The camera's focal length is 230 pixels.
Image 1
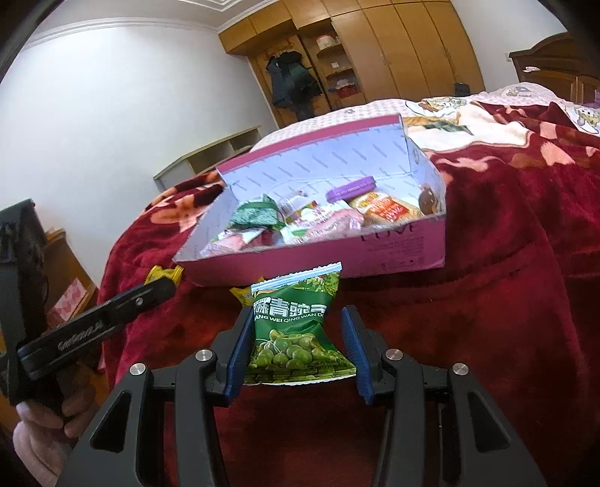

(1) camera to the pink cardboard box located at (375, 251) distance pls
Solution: It's about 16.1 cm away.
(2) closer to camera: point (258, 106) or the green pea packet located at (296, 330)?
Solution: It's the green pea packet located at (296, 330).
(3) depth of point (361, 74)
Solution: Around 206.1 cm.
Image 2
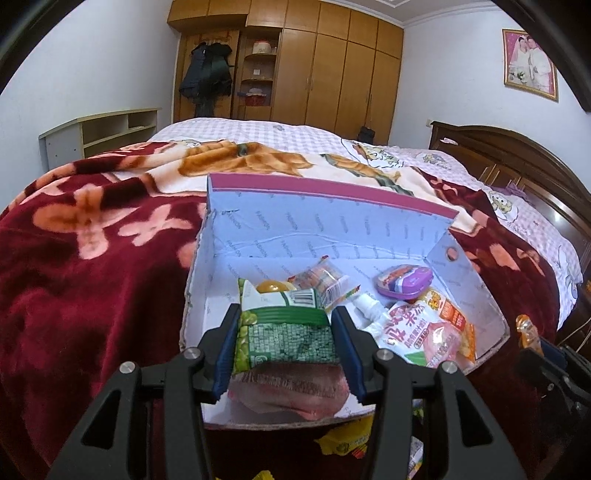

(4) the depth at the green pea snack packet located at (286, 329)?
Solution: About 9.9 cm from the camera.
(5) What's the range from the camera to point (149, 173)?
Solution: Point (149, 173) sits about 32.3 cm away.
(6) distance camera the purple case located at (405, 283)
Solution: I'd estimate 18.8 cm.
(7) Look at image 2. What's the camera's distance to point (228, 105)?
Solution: I'd say 259.4 cm.
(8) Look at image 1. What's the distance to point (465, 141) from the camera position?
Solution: Approximately 33.8 cm.
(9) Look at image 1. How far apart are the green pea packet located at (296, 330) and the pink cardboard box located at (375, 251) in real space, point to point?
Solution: 9.0 cm or so.
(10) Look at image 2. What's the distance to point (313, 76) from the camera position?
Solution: Roughly 210.4 cm.
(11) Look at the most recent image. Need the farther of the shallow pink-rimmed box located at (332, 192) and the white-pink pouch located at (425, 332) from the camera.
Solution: I'd go with the shallow pink-rimmed box.
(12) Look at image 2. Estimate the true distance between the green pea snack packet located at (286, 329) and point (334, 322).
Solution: Somewhere around 2.5 cm.
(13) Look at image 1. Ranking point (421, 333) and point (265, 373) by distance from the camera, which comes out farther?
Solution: Point (421, 333) lies farther out.
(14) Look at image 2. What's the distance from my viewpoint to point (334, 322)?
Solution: Its depth is about 10.7 cm.
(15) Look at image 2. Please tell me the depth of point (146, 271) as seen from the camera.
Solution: Around 17.1 cm.
